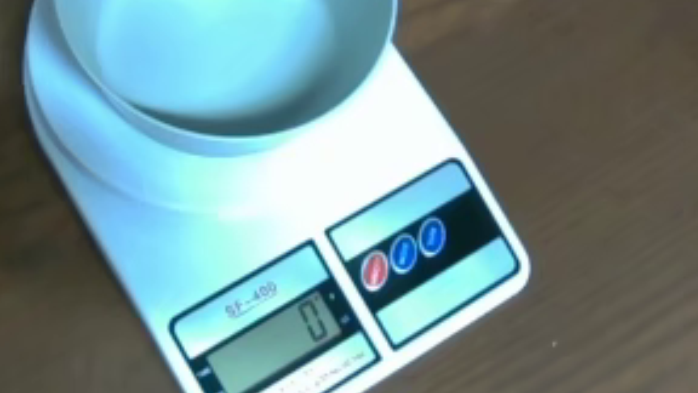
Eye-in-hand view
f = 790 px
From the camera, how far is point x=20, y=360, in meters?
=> 0.293 meters.
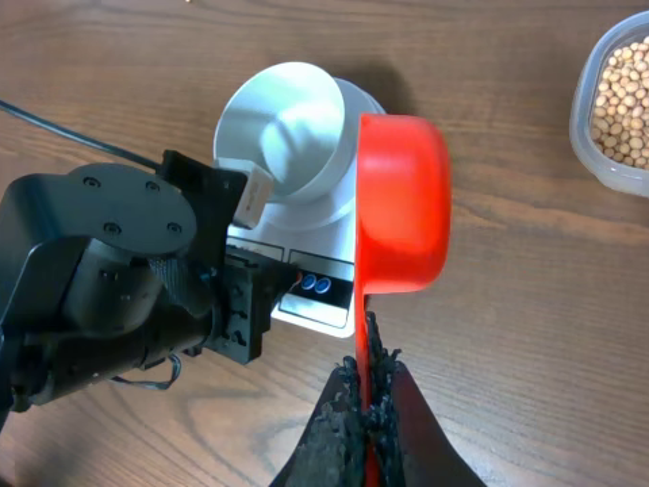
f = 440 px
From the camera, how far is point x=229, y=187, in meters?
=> 0.290 meters.
